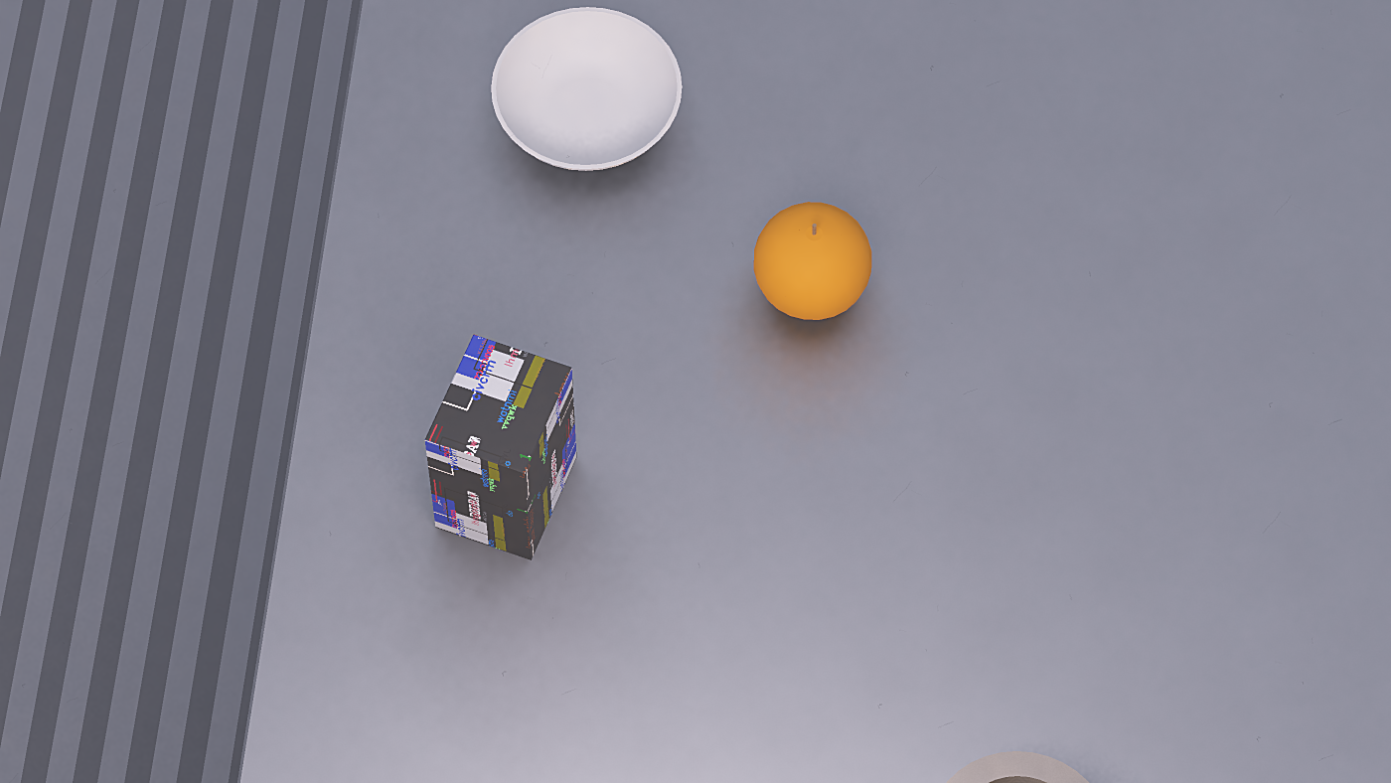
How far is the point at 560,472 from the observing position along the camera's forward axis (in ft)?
8.594

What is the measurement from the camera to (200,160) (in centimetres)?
350.2

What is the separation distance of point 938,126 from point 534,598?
424 mm

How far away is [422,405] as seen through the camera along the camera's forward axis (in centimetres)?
267.0

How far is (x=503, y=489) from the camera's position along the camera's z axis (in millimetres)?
2545

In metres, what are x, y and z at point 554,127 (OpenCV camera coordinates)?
(-0.091, -0.171, 2.762)

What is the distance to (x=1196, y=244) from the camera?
272.5cm

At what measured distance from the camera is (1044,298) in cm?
270.6

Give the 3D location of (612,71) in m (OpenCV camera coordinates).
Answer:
(-0.054, -0.209, 2.781)

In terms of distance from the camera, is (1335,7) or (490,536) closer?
(490,536)

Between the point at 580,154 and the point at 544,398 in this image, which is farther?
the point at 580,154

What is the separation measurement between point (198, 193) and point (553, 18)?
789 millimetres

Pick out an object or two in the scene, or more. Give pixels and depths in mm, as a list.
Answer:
- bowl [586,88]: 2775 mm

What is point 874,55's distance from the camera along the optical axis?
9.161 ft

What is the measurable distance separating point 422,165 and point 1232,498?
562mm

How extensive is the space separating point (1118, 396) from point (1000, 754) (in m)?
0.281

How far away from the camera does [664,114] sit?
274.7 cm
